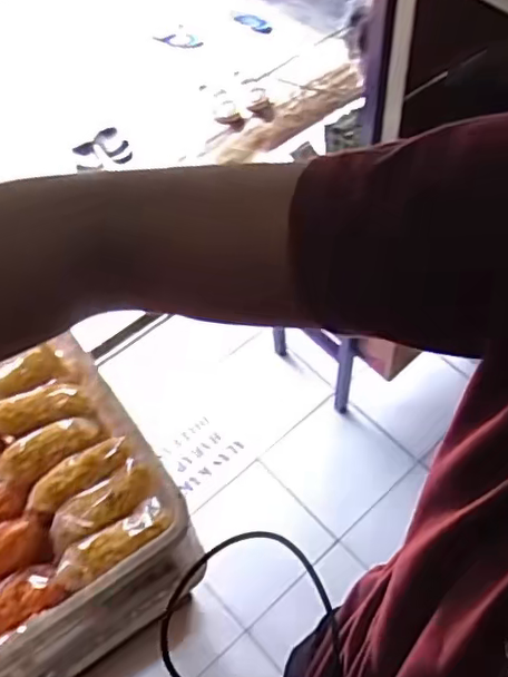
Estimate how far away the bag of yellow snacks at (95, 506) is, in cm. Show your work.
Edge pixels: (50, 540), (149, 473)
True span: about 16.3 cm
Span in pixels = sqrt((149 - 50)^2 + (540 - 473)^2) = 120 px
Focal length: about 640 px
Depth = focal length * true span / span in pixels = 640 * 16.3 / 120 = 86.9 cm
